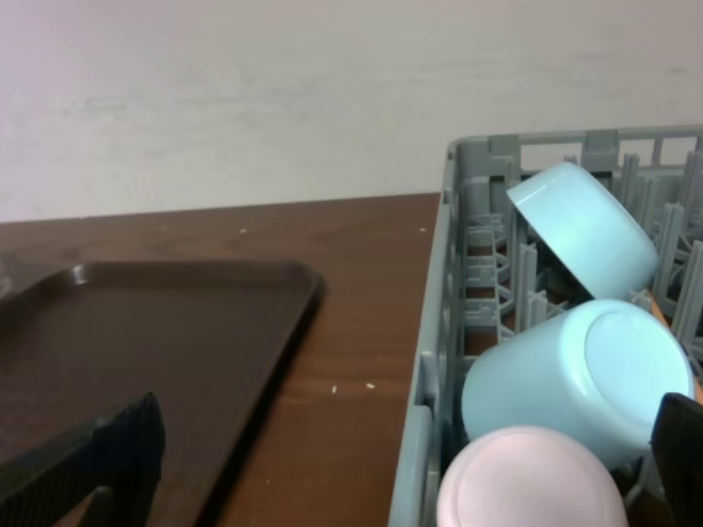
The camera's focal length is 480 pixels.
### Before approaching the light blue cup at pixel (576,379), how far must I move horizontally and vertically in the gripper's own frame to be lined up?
5.7cm to the right; 3.7cm down.

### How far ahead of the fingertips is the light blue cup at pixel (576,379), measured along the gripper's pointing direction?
6.5cm.

